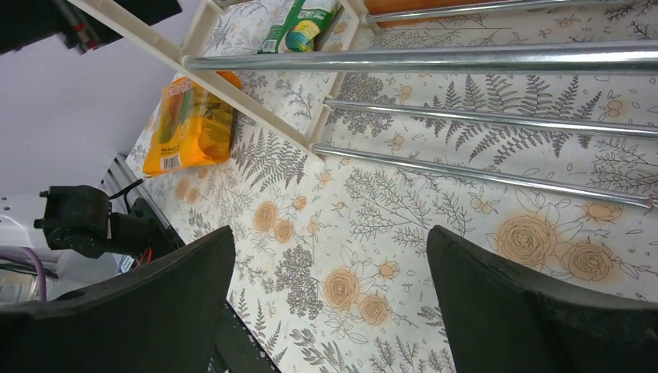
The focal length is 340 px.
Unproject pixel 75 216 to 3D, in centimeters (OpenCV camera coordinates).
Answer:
(-34.4, 3.5, 44.5)

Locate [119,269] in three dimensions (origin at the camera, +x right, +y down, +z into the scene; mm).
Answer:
(-375, 139, 587)

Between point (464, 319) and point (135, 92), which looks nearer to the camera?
point (464, 319)

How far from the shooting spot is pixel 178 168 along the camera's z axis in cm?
49.0

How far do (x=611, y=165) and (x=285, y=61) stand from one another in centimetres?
24.5

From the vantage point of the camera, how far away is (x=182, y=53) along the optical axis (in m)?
0.25

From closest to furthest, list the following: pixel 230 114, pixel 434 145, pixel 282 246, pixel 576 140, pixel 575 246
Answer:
pixel 575 246
pixel 576 140
pixel 434 145
pixel 282 246
pixel 230 114

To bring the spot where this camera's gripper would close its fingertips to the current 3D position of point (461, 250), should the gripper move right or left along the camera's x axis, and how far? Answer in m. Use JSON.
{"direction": "right", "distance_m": 0.043}

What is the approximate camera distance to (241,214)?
45.5cm

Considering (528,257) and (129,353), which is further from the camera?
(528,257)

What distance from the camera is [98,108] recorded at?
2.274 ft

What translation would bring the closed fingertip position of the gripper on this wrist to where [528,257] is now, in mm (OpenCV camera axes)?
(152, 33, 106)

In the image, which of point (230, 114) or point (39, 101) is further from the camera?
point (39, 101)

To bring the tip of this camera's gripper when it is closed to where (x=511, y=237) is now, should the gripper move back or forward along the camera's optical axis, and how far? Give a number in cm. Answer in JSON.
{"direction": "forward", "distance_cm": 11.7}

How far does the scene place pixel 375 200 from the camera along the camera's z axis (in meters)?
0.35

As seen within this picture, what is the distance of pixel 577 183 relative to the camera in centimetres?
25.3

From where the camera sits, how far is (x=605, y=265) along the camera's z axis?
0.23m

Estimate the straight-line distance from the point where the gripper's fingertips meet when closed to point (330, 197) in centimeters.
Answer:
23.1

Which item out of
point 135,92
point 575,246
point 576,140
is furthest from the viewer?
point 135,92

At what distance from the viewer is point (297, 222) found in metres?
0.40

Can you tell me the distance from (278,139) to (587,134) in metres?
0.34

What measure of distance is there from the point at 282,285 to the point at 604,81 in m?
0.35

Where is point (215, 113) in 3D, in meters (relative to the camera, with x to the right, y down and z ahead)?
(-0.171, -0.113, 0.490)

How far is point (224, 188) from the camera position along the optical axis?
0.49 meters

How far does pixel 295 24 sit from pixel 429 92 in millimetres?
235

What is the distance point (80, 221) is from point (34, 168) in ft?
1.16

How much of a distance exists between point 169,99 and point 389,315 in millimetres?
453
